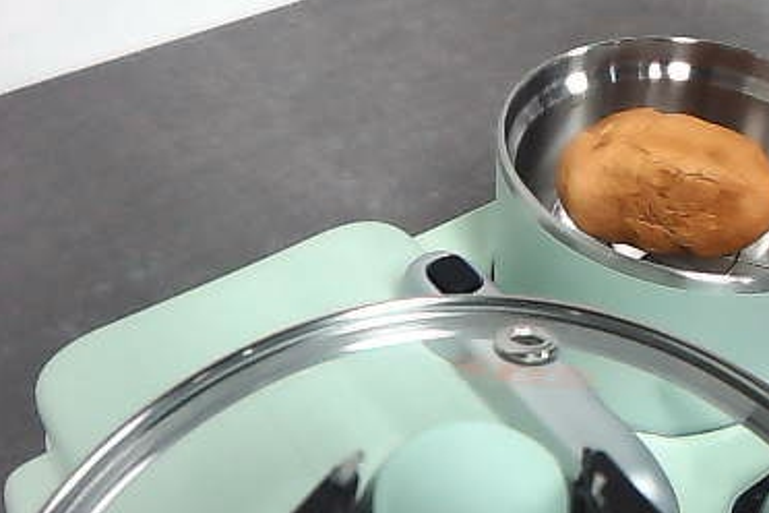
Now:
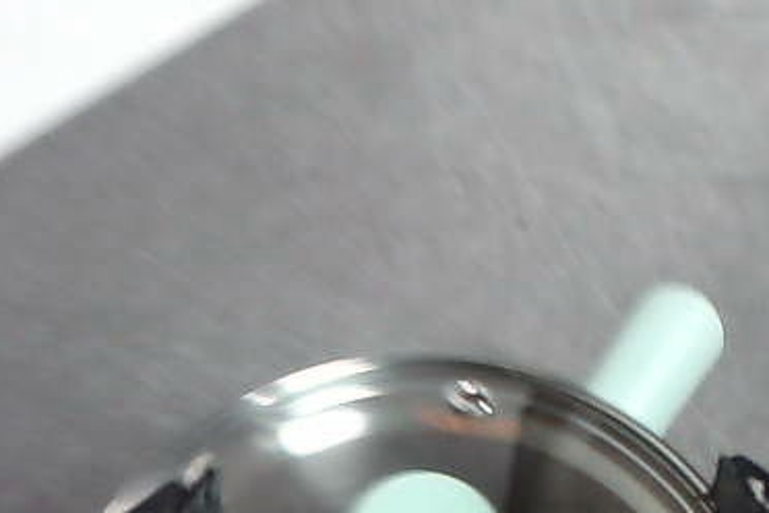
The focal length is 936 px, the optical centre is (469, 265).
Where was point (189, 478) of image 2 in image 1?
on the gripper
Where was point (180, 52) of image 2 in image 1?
out of view
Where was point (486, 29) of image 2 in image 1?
out of view
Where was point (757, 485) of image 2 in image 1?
on the gripper
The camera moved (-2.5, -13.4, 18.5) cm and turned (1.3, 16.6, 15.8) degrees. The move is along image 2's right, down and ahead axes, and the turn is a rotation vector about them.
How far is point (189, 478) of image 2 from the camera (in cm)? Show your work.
Same point in image 1: it moves with the camera, so can't triangulate
Depth by eye ~ 11.5 cm
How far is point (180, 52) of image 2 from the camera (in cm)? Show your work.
Same point in image 1: out of view, so can't triangulate
Depth by eye ~ 64.3 cm
